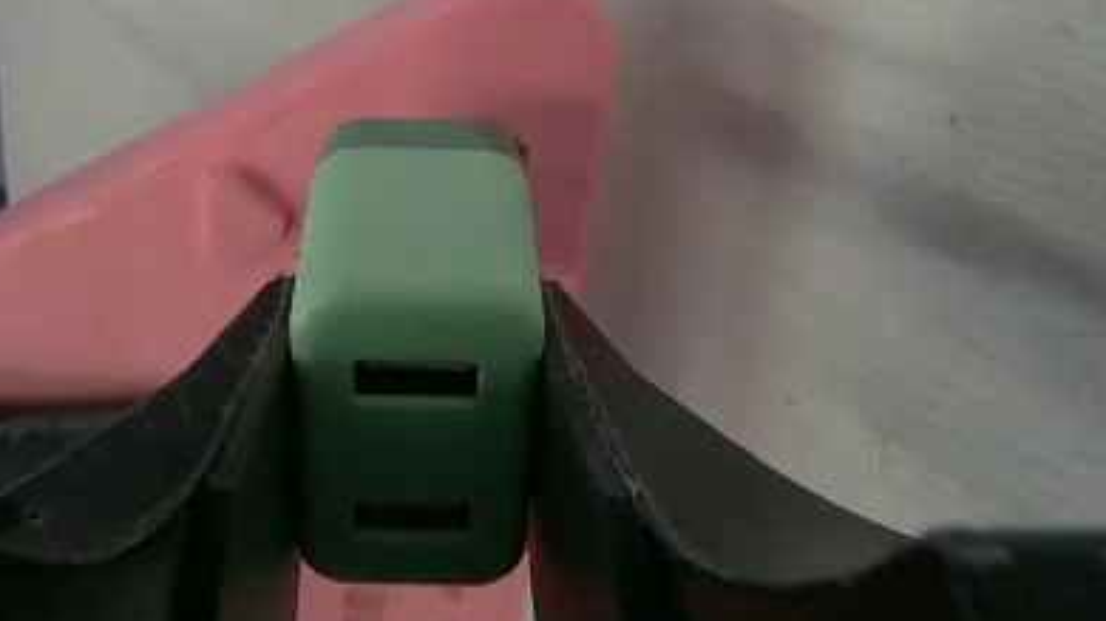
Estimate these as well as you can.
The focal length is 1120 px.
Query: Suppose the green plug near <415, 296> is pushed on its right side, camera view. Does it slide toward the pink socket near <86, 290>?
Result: Yes.
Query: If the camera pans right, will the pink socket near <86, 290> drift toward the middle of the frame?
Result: No.
